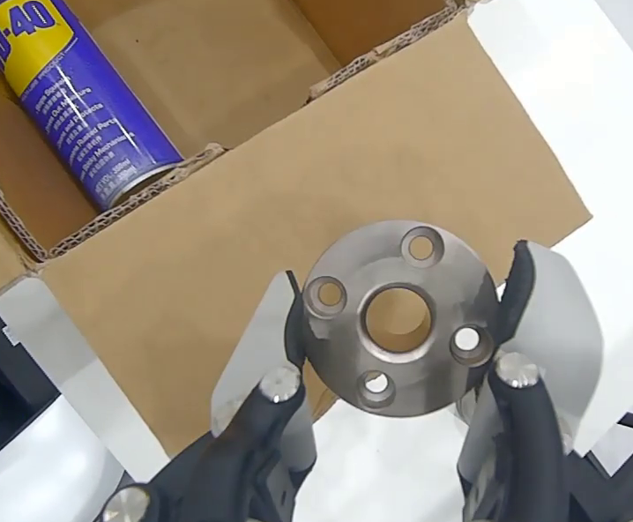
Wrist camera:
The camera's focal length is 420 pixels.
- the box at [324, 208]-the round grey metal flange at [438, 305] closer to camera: The round grey metal flange
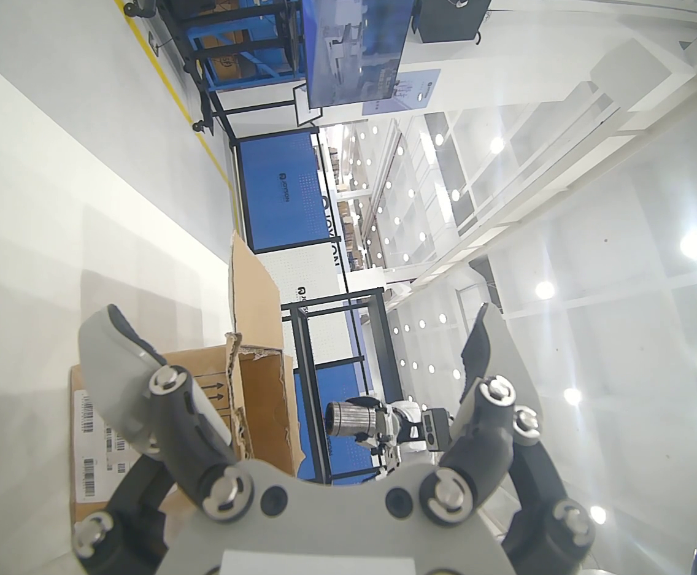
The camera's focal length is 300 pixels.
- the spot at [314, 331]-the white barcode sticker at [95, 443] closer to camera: The white barcode sticker at [95, 443]
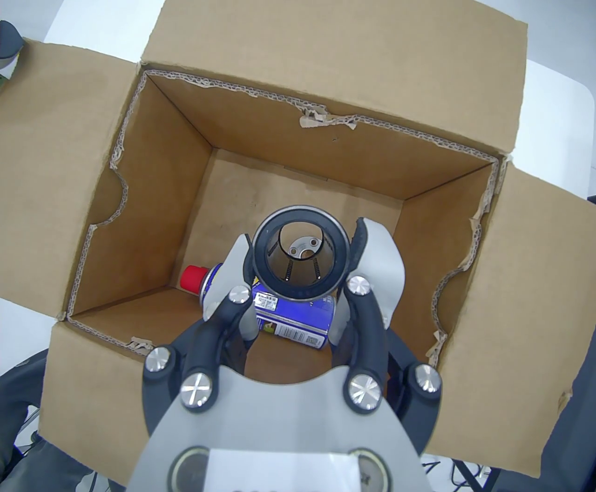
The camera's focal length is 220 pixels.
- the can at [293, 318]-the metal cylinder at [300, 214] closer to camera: The metal cylinder
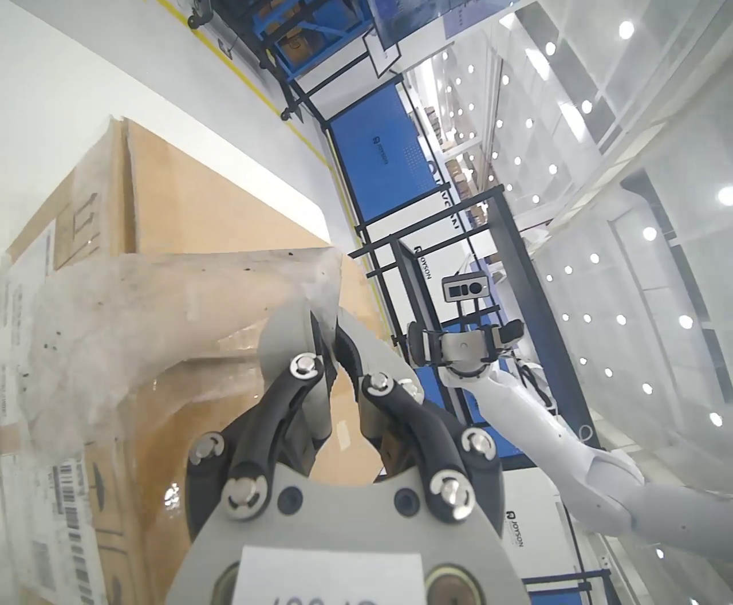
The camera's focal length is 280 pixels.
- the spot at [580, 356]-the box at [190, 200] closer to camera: The box at [190, 200]
